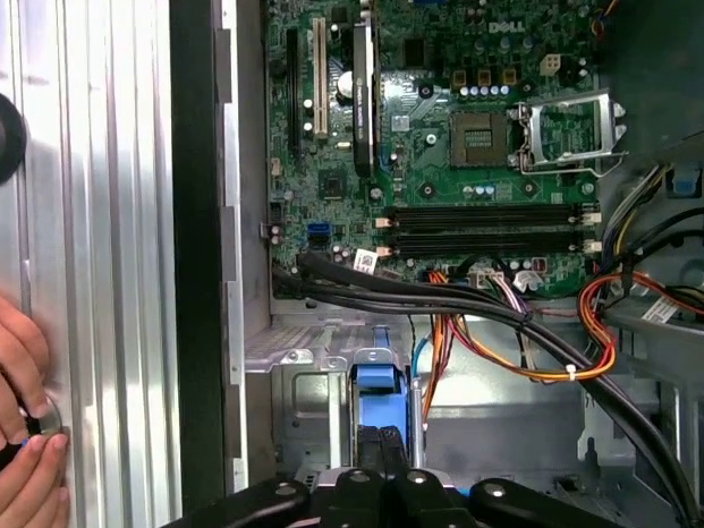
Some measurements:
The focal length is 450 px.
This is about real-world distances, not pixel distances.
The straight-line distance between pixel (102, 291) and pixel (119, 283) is 1.6 centimetres.
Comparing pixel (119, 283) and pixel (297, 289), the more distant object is pixel (119, 283).
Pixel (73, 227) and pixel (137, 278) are 6.9 centimetres apart.
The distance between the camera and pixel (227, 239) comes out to 19.0 centimetres.
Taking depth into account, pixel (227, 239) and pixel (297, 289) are 11.0 centimetres apart.
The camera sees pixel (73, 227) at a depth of 36.9 centimetres.
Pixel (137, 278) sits 36.6 centimetres from the camera.
